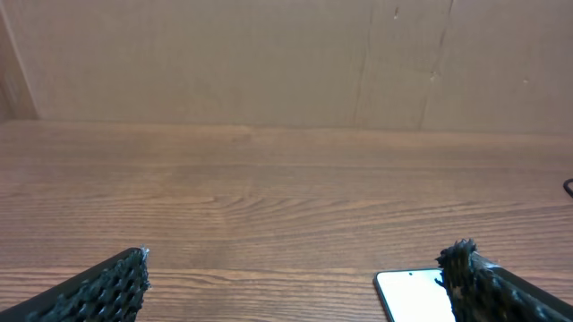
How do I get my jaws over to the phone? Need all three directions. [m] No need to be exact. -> 0.12 to the right, 0.16 down, 0.12 forward
